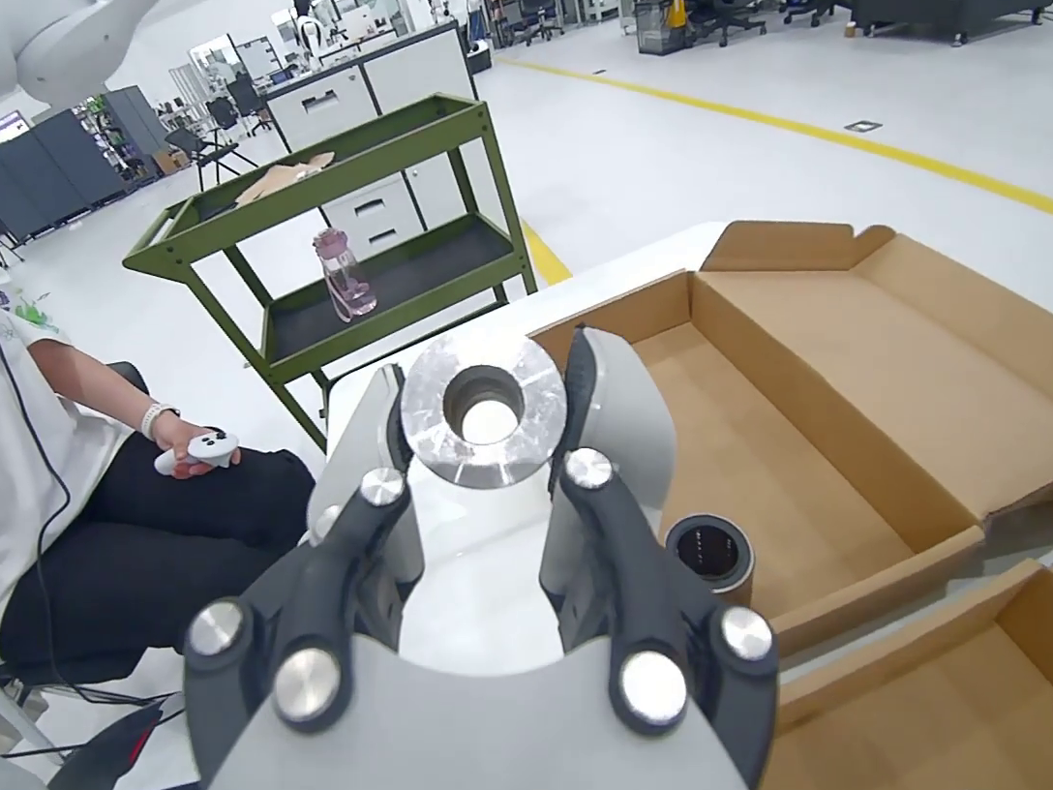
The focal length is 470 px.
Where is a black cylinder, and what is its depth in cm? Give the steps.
Pixel: (710, 552)
Endpoints: (681, 519), (751, 583)
Size in the image = sqrt((751 - 681)^2 + (583 - 519)^2) = 95 px
Actual size ≈ 5.2 cm
Depth = focal length * actual size / size in the image = 470 * 5.2 / 95 = 25.7 cm
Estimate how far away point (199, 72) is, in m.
5.050
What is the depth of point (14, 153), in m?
4.294
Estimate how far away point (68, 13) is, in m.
0.357
